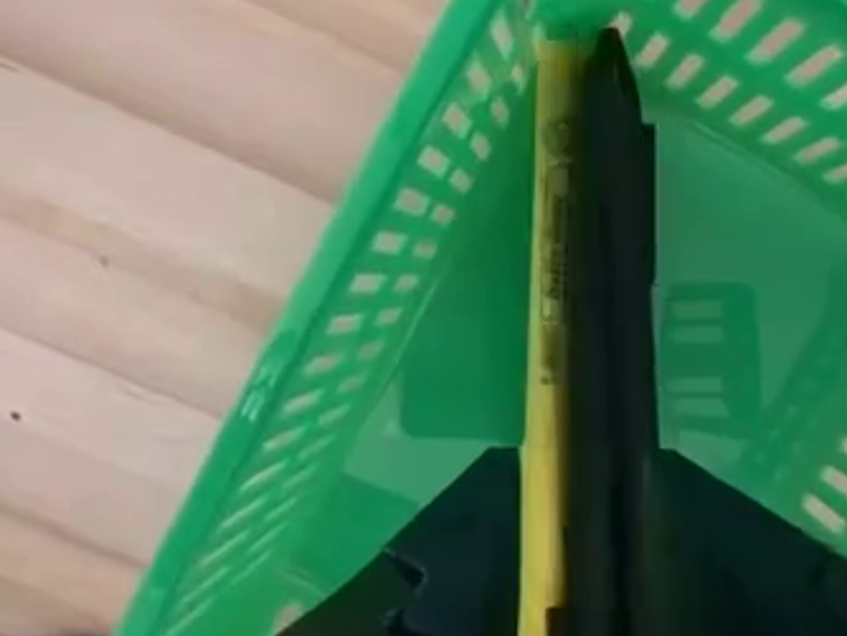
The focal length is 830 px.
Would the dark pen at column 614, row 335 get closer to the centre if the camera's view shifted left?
no
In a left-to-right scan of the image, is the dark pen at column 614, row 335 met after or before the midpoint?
after
